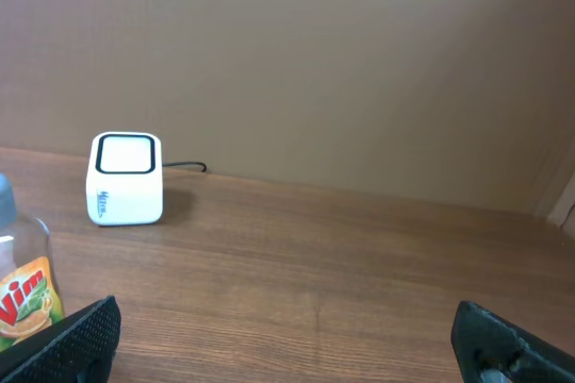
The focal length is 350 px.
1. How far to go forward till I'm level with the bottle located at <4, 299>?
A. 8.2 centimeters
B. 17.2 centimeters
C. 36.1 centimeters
A. 8.2 centimeters
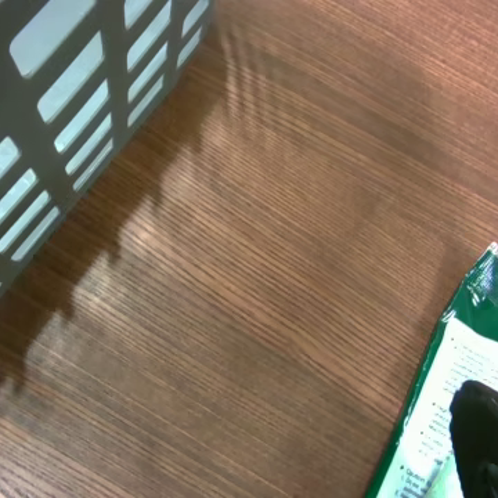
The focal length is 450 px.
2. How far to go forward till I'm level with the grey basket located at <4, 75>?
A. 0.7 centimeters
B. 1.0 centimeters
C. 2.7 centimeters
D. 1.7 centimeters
C. 2.7 centimeters
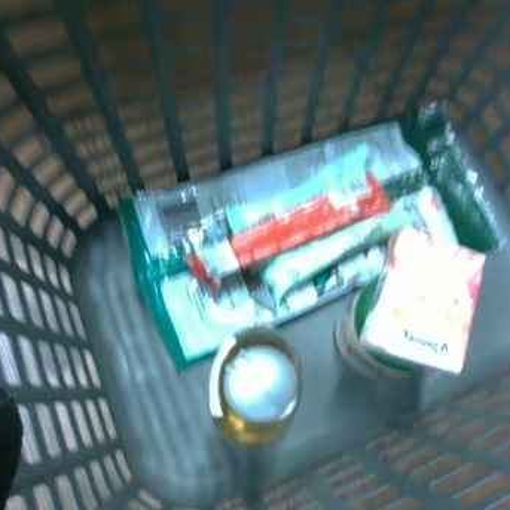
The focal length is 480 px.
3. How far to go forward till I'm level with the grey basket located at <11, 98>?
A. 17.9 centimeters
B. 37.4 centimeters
A. 17.9 centimeters
